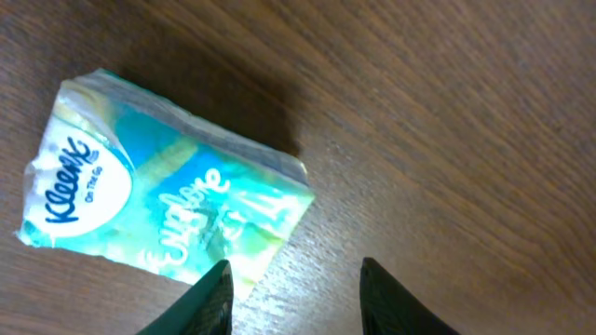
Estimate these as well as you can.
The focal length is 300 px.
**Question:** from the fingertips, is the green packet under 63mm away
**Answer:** Yes

